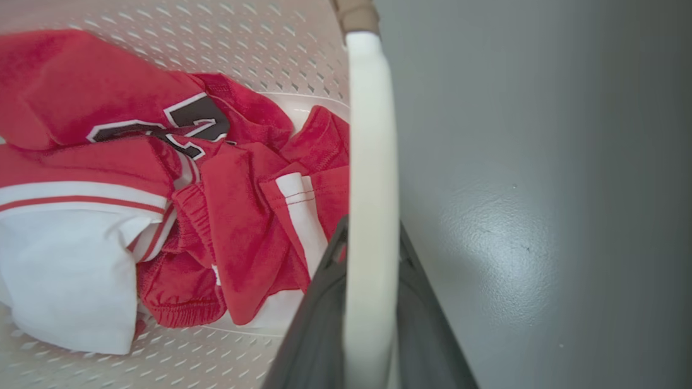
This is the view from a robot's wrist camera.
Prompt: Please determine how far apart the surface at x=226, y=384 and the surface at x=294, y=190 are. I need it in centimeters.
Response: They're about 12.5 centimeters apart.

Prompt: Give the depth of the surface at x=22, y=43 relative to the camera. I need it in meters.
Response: The camera is 0.154 meters from the surface at x=22, y=43.

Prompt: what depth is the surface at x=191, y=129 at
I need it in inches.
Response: I'd estimate 7.8 inches.

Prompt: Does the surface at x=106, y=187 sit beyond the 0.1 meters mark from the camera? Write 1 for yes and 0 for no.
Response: 1

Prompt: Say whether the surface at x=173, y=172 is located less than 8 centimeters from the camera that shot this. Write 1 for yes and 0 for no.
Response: 0

